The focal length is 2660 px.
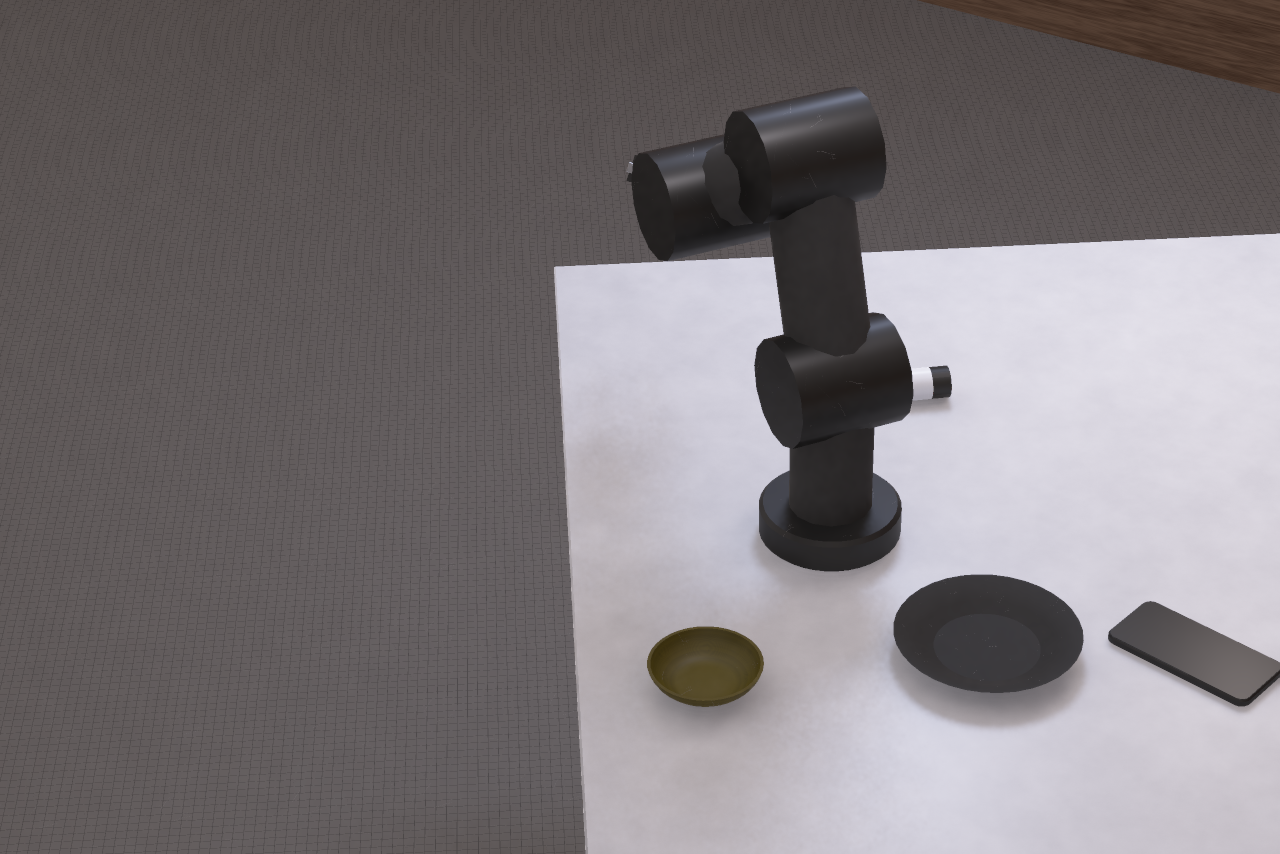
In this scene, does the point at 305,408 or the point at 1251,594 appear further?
the point at 305,408

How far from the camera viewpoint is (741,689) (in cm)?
235.5

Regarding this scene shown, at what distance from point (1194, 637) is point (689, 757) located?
48.0cm

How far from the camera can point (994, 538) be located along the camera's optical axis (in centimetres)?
254.4

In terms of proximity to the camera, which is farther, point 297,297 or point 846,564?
point 297,297

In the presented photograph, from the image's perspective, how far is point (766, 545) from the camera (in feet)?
8.31

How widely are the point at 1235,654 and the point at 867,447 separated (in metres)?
0.38

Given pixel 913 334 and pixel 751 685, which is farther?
pixel 913 334

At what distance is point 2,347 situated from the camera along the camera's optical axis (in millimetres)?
4097

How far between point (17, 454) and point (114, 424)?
14.8 cm

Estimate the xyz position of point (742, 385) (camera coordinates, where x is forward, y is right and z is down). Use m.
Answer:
(2.772, 0.107, -0.043)

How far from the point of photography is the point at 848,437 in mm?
2453

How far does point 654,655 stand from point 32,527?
158.8 centimetres

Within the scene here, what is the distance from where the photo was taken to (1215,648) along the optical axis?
238.8 centimetres

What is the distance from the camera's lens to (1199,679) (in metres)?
2.35

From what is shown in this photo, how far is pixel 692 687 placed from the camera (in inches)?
93.08

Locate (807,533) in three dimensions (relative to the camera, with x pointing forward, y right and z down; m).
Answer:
(2.498, 0.157, 0.100)
